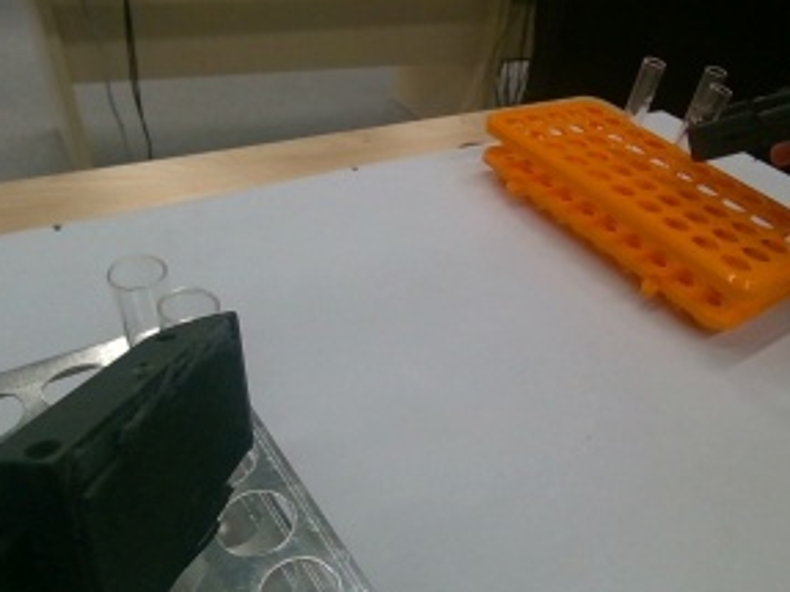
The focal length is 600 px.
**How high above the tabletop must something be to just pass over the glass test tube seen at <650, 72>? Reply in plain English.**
It reaches 11.4cm.

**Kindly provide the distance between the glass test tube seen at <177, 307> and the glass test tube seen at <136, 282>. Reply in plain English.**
Close to 1.8cm.

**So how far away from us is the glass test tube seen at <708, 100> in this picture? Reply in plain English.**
Somewhere near 40.7cm.

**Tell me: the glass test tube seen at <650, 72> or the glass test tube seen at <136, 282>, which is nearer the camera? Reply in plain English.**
Pretty sure it's the glass test tube seen at <136, 282>.

